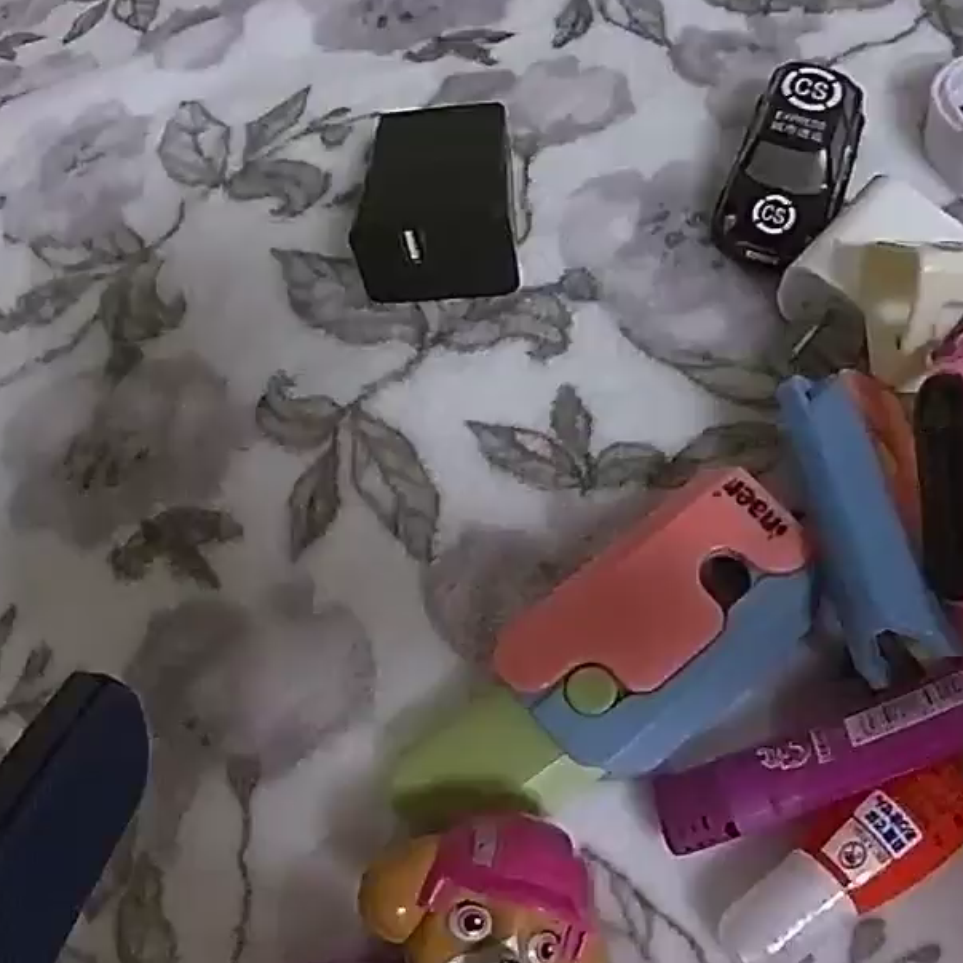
After a quarter turn clockwise of the image, which of the toy dog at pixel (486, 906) or the black charger cube at pixel (433, 229) lies closer to the right edge?
Options: the toy dog | the black charger cube
Answer:
the black charger cube
If this photo were rotated 90 degrees counterclockwise, would the toy dog be below or above the black toy car?
Options: above | below
Answer:
below
In a depth visualization where nearer surfaces are drawn brighter, which would appear darker, the black toy car or the toy dog?
Options: the black toy car | the toy dog
Answer:
the black toy car
Under the convention that brightness falls off with distance from the lens in a depth image, which object shows up more dimly, the toy dog or the black toy car?
Options: the toy dog | the black toy car
Answer:
the black toy car
A person stands in front of the camera, facing it. Which of their hands, right or left, is farther from the black toy car?
Options: right | left
Answer:
right
